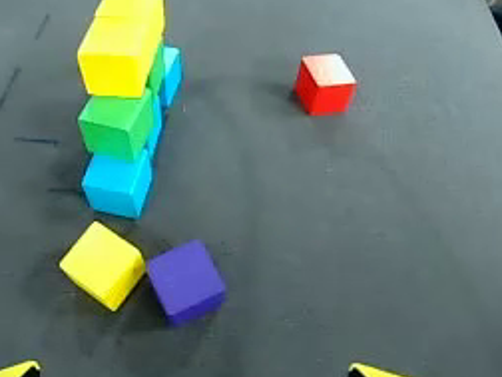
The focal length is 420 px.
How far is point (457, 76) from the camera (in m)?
0.305
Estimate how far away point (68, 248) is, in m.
0.238
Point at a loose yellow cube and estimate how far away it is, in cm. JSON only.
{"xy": [102, 262], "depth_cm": 20.4}
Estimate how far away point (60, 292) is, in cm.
22.6
